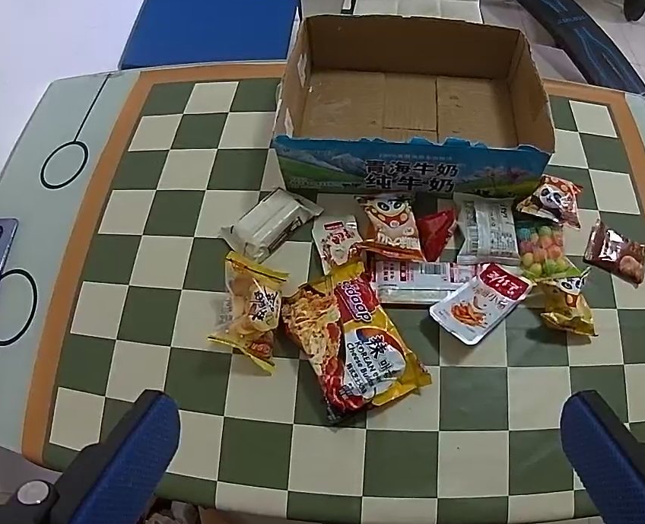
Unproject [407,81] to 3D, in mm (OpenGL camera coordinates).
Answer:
(128, 281, -680)

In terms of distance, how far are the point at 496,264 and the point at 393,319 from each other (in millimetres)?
145

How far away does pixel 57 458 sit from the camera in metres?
0.473

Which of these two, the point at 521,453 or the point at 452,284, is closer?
the point at 521,453

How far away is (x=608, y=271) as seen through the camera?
52.0cm

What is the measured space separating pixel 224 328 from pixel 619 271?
0.500 meters

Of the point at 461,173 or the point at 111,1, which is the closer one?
the point at 461,173

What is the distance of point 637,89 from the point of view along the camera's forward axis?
1483 mm

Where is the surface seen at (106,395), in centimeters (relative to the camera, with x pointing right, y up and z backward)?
(-26.3, -16.0, -50.6)

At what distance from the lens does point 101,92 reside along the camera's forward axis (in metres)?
0.748

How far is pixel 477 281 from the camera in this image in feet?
1.720

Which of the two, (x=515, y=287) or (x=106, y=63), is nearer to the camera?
(x=515, y=287)

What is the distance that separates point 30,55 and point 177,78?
326 millimetres

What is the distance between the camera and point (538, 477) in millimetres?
423

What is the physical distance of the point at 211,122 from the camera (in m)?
0.681

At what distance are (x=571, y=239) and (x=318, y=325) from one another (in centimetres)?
34.6

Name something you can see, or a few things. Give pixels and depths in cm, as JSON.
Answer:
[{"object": "checkered tabletop", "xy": [479, 393], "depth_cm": 47.3}, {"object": "empty cardboard box", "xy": [409, 96], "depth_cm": 66.6}]

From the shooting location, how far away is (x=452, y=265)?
538 millimetres
